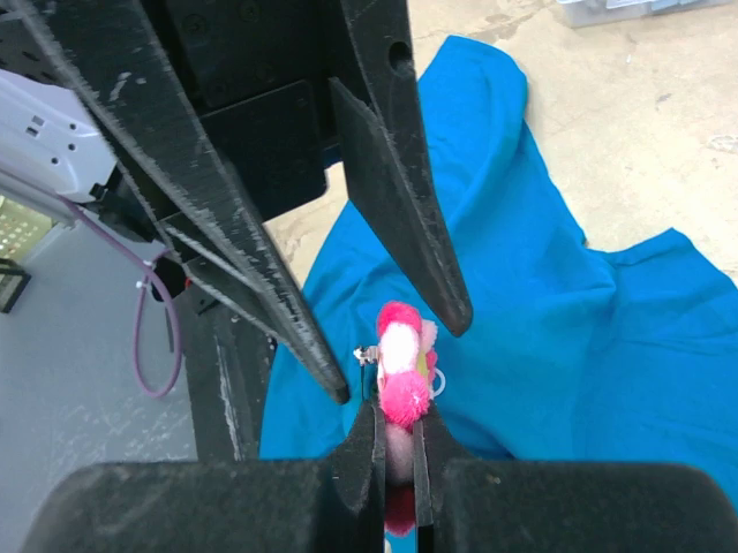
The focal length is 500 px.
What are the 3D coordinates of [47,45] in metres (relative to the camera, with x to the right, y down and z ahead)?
(-0.066, -0.048, 0.109)

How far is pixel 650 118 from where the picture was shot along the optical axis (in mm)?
364

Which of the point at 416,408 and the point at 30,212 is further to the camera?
the point at 30,212

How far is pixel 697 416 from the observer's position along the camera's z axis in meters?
0.28

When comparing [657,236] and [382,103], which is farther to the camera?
[657,236]

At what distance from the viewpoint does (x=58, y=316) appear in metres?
0.74

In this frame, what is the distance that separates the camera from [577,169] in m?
0.38

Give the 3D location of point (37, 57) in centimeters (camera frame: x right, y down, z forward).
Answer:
(-14.9, -9.9, 23.8)

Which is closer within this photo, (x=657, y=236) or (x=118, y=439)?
(x=657, y=236)

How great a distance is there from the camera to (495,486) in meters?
0.04

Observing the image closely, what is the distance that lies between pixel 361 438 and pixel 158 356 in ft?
1.72

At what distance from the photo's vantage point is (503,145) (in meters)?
0.41

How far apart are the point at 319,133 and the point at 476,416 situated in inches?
9.09

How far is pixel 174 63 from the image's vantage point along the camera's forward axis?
5.34 inches

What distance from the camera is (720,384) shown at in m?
0.27

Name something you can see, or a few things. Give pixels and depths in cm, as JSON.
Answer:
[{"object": "brooch", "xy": [405, 369], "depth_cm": 12.9}]

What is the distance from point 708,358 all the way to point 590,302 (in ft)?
0.25
